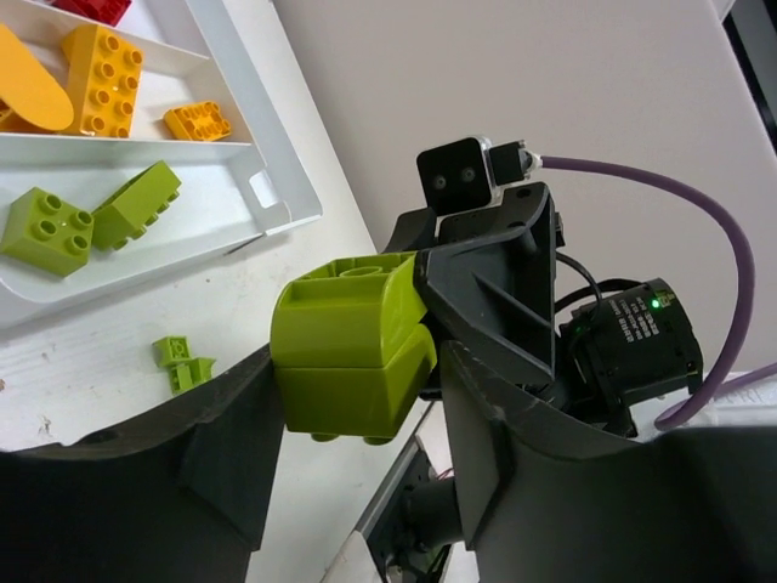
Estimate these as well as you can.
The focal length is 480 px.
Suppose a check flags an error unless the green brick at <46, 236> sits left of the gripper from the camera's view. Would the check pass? yes
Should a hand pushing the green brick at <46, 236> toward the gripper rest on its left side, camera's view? yes
